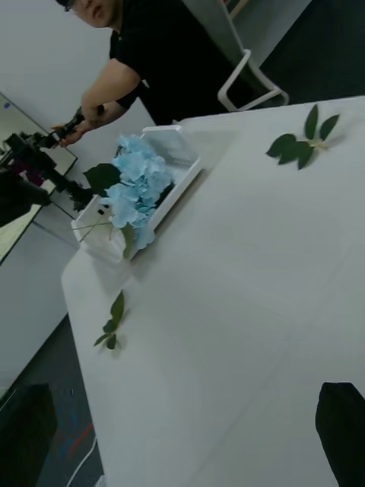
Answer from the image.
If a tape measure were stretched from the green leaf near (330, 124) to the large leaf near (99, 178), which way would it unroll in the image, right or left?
left
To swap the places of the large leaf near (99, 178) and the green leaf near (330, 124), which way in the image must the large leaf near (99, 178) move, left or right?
right
